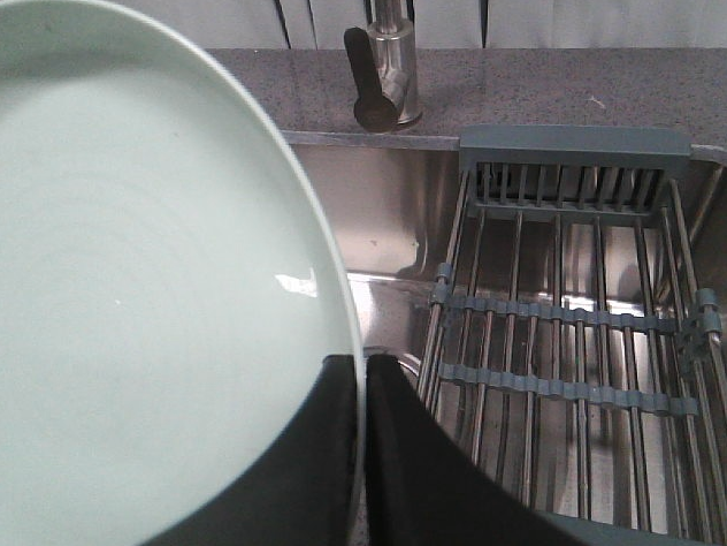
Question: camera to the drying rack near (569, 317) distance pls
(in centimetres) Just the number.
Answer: 47.8

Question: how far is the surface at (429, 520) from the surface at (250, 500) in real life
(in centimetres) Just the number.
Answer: 2.1

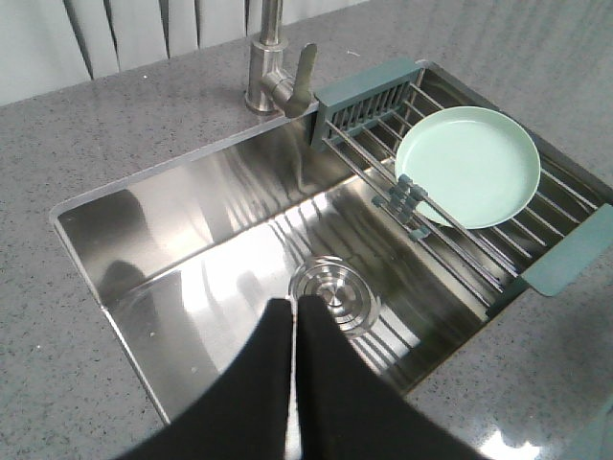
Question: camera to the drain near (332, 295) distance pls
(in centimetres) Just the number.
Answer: 70.0

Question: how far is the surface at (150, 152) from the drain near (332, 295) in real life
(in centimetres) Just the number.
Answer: 33.2

